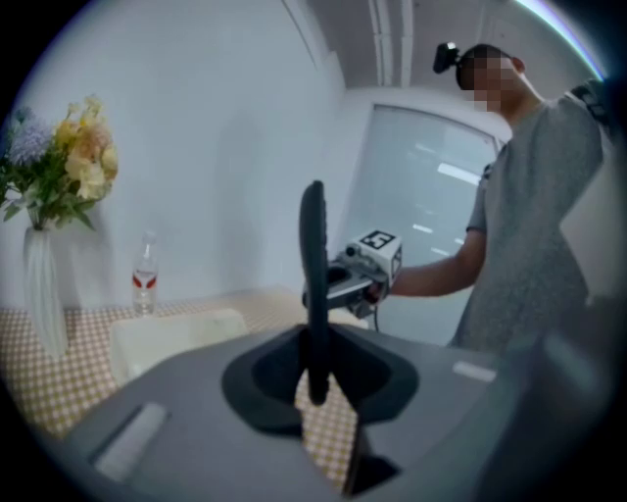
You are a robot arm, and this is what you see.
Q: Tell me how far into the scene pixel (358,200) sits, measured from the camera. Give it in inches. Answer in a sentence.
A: It's 34.3 in away.
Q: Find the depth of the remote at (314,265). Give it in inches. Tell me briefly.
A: About 3.7 in.
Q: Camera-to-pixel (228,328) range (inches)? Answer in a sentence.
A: That's 10.6 in.
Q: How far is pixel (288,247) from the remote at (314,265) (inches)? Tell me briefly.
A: 33.2 in
